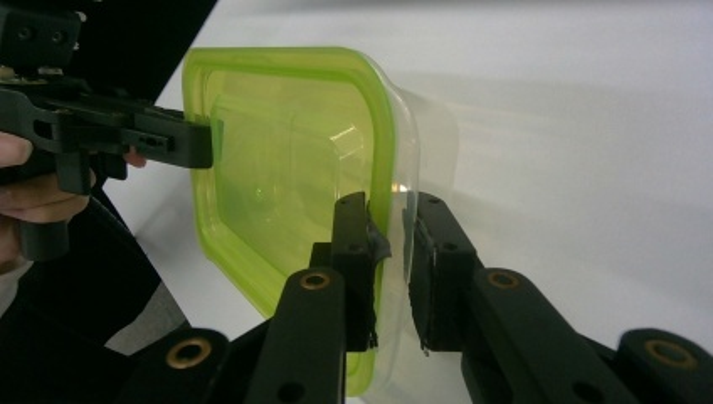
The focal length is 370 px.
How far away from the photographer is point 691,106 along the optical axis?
0.436 ft

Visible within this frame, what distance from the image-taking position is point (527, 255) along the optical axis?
0.485 ft

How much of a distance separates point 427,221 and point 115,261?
4.405 feet

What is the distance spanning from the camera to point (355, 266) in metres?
0.077

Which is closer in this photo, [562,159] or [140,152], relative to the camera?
[562,159]

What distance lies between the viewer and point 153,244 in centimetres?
33.3

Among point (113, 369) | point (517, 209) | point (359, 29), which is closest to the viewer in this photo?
point (517, 209)

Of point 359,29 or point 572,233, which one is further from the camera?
point 359,29

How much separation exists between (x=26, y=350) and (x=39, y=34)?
0.309 m

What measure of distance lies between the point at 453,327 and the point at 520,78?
0.147 metres

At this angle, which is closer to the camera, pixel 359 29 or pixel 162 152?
pixel 162 152

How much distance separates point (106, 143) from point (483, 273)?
7.49 inches

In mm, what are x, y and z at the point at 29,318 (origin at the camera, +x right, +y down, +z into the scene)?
(-318, 113, 354)

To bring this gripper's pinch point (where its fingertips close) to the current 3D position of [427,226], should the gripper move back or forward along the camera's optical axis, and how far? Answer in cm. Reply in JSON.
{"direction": "back", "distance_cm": 2.5}

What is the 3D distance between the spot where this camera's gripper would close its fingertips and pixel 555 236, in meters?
0.077

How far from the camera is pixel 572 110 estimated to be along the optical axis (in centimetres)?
15.8

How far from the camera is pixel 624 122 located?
0.473 feet

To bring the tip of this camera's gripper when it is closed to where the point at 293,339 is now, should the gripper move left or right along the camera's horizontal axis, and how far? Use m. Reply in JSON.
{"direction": "left", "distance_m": 0.019}

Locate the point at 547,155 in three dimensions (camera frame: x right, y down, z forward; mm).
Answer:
(83, -20, 157)

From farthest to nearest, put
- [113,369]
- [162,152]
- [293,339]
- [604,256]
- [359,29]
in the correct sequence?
[113,369] → [359,29] → [162,152] → [604,256] → [293,339]

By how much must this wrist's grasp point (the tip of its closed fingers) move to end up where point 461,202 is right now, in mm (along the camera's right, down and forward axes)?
(41, -8, 61)

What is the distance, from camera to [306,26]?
0.316 metres

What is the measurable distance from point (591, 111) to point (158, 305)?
1.560 metres

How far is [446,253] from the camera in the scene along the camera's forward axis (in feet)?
0.247

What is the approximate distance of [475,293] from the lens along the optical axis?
69mm

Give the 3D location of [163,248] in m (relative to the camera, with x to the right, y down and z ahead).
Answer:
(-0.168, 0.040, 0.320)

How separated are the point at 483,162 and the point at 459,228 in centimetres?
9.9
